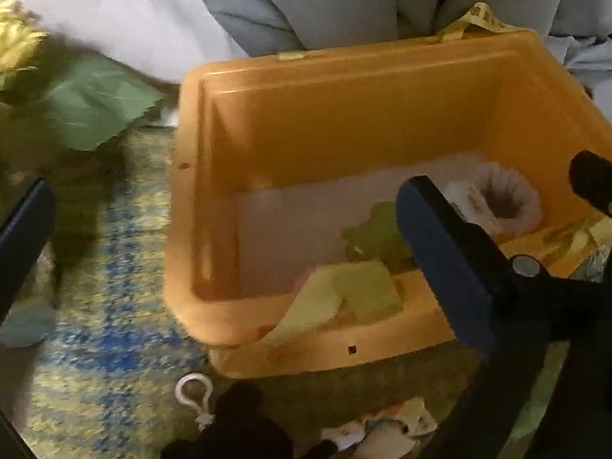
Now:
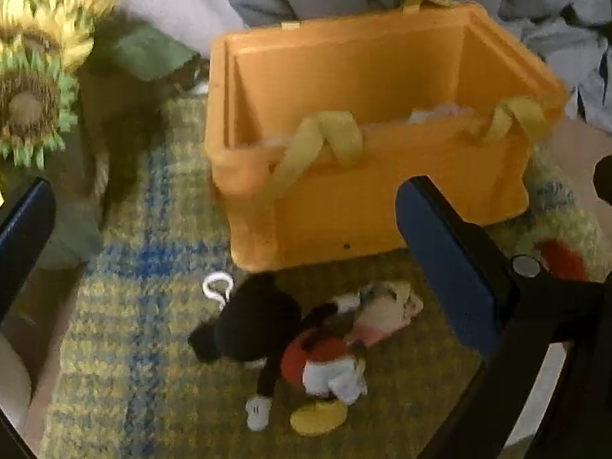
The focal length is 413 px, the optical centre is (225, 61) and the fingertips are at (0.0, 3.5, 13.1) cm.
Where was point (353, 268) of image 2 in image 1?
[358, 382]
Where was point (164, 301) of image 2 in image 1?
[131, 402]
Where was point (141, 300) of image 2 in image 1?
[105, 398]
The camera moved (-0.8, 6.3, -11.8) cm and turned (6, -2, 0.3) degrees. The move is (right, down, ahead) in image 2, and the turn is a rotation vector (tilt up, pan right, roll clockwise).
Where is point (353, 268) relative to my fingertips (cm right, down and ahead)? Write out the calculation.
Match in image 1: (358, 382)
Lens distortion: too large to triangulate
Depth by eye: about 31.0 cm
Right of the camera: about 11.0 cm
Down from the camera: about 17.8 cm
Offset = (right, down, depth) - fingertips = (11.0, 17.8, 31.0) - (0.0, 3.5, 13.1) = (11.0, 14.3, 17.9) cm
Would closing now pinch that exact spot? no
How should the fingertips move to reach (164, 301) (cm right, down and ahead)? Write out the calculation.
Match in image 1: (131, 402)
Lens distortion: too large to triangulate
Depth by eye: about 31.0 cm
Right of the camera: about -5.3 cm
Down from the camera: about 20.8 cm
Offset = (right, down, depth) - fingertips = (-5.3, 20.8, 31.0) - (0.0, 3.5, 13.1) = (-5.3, 17.3, 17.9) cm
Would closing now pinch that exact spot? no
